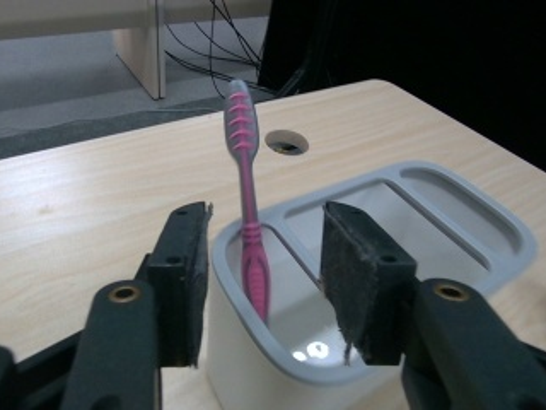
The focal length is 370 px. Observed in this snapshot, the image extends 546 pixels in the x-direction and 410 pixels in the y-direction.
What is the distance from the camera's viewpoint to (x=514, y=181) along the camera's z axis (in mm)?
434

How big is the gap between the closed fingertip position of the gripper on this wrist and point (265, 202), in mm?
230

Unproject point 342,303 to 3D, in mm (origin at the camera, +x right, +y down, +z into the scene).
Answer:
(16, 24, 91)

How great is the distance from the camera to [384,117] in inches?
19.59

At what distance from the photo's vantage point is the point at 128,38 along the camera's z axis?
165.8 cm

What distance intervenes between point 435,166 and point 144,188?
233 mm

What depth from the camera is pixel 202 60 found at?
1892 mm

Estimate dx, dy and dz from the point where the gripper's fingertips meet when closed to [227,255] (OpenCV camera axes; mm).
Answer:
(-17, 13, 35)

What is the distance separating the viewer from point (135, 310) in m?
0.064

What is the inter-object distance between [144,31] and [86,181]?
1415 millimetres

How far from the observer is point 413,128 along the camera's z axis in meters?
0.487

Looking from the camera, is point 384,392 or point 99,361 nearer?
point 99,361

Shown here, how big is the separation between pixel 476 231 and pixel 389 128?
0.969ft

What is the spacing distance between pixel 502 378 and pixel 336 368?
7.7 cm

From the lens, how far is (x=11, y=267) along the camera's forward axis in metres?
0.243

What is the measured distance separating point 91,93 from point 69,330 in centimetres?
162.3

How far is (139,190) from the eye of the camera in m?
0.321

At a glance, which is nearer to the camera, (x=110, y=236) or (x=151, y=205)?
(x=110, y=236)

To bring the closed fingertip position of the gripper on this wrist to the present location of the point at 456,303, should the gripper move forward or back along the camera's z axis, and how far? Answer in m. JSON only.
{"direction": "back", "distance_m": 0.047}

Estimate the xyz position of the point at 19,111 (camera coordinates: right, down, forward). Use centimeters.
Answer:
(-101.5, -37.4, 138.5)

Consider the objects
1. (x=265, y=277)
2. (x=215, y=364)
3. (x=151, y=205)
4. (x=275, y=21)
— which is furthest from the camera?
(x=275, y=21)

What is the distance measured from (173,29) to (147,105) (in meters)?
0.614

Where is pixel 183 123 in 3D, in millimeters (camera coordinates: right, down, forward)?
(-102, -92, 411)

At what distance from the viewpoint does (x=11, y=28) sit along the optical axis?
1.139 metres

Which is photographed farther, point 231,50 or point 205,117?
point 231,50

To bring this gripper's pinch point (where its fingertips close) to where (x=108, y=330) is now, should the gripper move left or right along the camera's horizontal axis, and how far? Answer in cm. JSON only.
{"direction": "left", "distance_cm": 2.6}

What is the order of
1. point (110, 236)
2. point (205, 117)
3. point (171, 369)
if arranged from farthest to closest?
1. point (205, 117)
2. point (110, 236)
3. point (171, 369)
